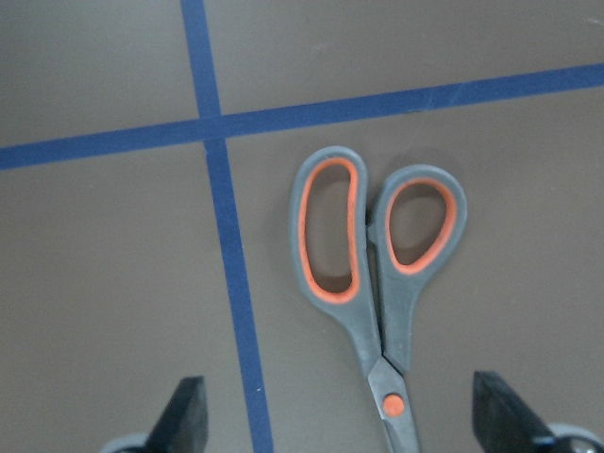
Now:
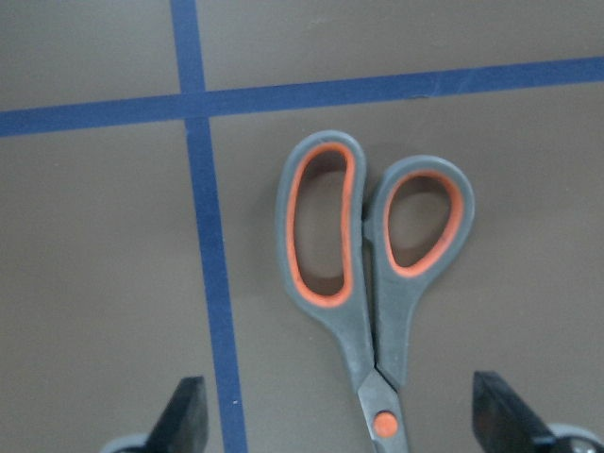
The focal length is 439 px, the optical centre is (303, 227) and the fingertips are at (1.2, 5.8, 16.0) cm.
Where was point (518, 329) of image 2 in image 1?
[512, 317]
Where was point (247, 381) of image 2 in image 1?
[269, 371]
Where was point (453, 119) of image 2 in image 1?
[445, 130]
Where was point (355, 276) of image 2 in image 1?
[361, 275]
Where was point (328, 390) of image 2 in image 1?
[342, 376]
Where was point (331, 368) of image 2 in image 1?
[343, 356]
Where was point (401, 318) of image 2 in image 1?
[404, 311]
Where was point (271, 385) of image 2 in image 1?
[290, 374]
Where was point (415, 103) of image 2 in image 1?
[410, 117]
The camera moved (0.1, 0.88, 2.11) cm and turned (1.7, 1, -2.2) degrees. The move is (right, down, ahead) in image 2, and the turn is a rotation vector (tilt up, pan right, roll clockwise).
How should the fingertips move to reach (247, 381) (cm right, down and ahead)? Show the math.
Same point in image 1: (269, 371)
Lens distortion: small
With the camera's turn undone = (269, 371) rotated by (-1.7, -1, 2.2) degrees = (255, 384)
Parallax in x = 255 − 247 = 8 px, too small to triangulate
Depth by eye ≈ 18.7 cm
Right of the camera = (x − centre x) × depth ÷ focal length = (247 − 303) × 18.7 ÷ 439 = -2.4 cm
Down from the camera = (y − centre y) × depth ÷ focal length = (381 − 227) × 18.7 ÷ 439 = 6.6 cm
From the fingertips = (right, down, depth) − fingertips = (-2.4, 6.6, 18.7) − (1.2, 5.8, 16.0) = (-3.6, 0.8, 2.7) cm
Between the fingers? no
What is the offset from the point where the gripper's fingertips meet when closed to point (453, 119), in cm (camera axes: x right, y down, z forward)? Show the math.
Same point in image 1: (445, 130)
Lens distortion: small
With the camera's turn undone = (445, 130) rotated by (-1.7, -1, 2.2) degrees = (439, 149)
Parallax in y = 149 − 119 = 30 px
Pixels from centre = 149 − 227 = -78 px
Depth = (focal length × move down − pixels from centre × move ahead) ÷ parallax = (439 × 0.88 − (-78) × 2.11) ÷ 30 = (386.32 − (-164.58)) ÷ 30 = 550.9 ÷ 30 = 18.4 cm
Right of the camera = (x − centre x) × depth ÷ focal length = (453 − 303) × 18.4 ÷ 439 = 6.3 cm
Down from the camera = (y − centre y) × depth ÷ focal length = (119 − 227) × 18.4 ÷ 439 = -4.5 cm
From the fingertips = (right, down, depth) − fingertips = (6.3, -4.5, 18.4) − (1.2, 5.8, 16.0) = (5.1, -10.3, 2.4) cm
Between the fingers? no
